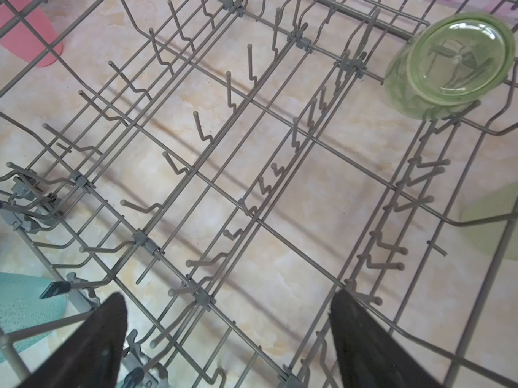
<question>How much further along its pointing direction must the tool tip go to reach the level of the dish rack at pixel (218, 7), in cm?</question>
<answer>40.5 cm</answer>
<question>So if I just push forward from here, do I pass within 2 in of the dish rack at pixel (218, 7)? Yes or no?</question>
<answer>No</answer>
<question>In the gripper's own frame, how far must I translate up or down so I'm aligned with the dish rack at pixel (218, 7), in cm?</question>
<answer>Up: 11.1 cm</answer>
